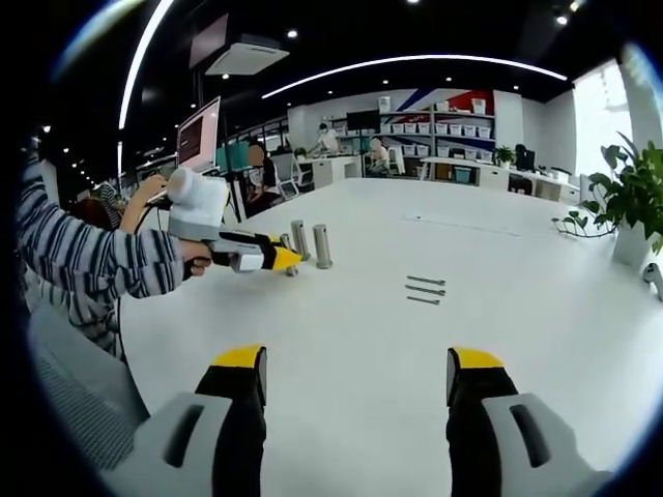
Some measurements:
Question: What distance is there between the spot at (330, 175) and the spot at (479, 109) (cm)? A rough figure will do. Tell me briefly.
Answer: Roughly 377 centimeters.

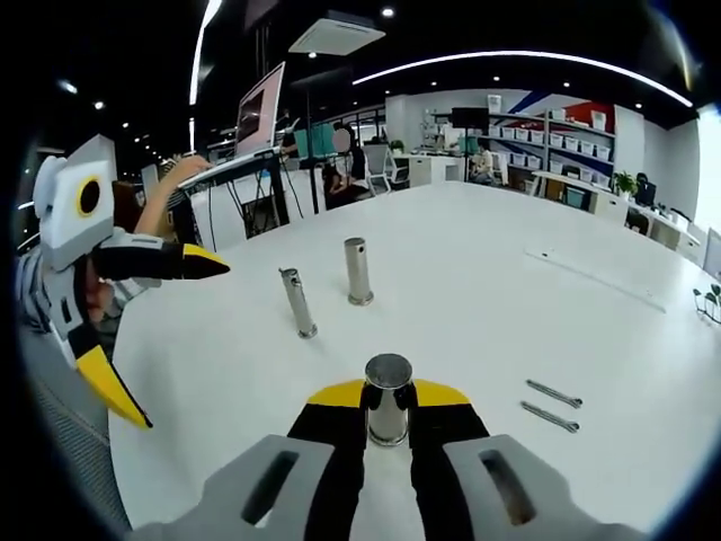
Question: What distance is there between the spot at (452, 151) and the spot at (263, 161) (cm)? A rough figure will do. Tell me briefly.
Answer: Roughly 410 centimeters.

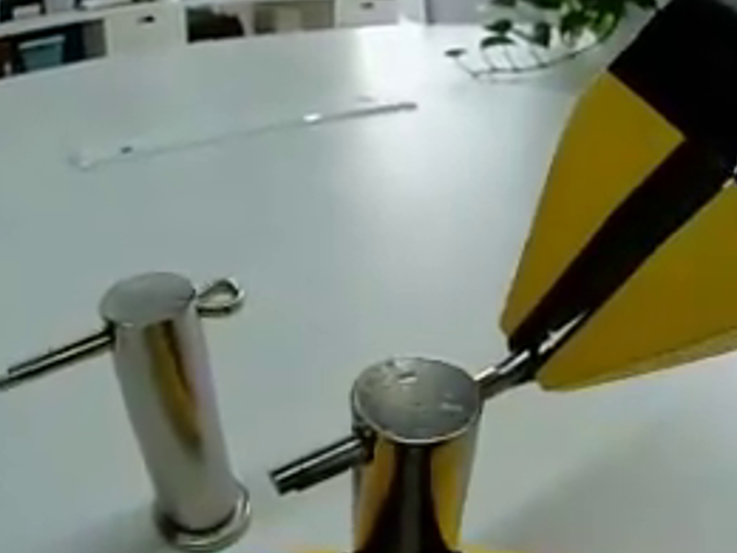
Question: What distance is there between the spot at (344, 506) and the spot at (667, 321) (cm)? A rough figure will do. Tell me briefly.
Answer: Roughly 10 centimeters.

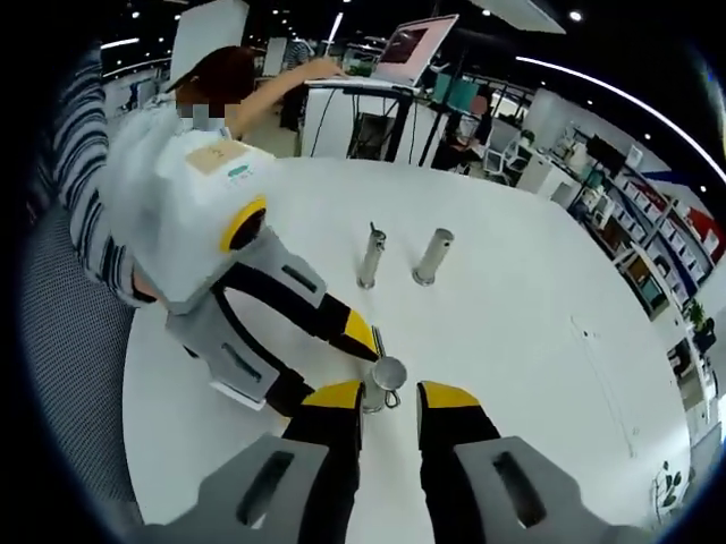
Question: What distance is there between the spot at (505, 237) and the spot at (216, 136) (cm)? A rough figure will do. Tell me briefly.
Answer: Roughly 45 centimeters.

